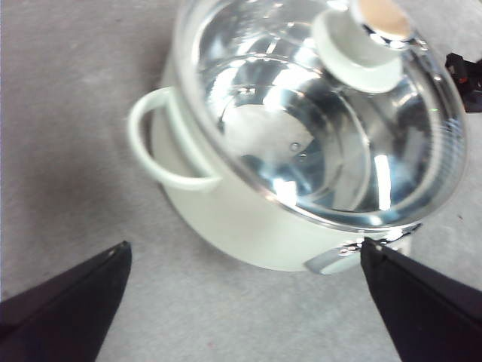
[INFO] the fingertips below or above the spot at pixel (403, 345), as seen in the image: above
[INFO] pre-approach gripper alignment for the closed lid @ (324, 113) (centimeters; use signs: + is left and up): -8, 1
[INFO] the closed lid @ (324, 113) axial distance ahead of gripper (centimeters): 26
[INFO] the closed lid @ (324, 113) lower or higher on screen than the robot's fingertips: higher
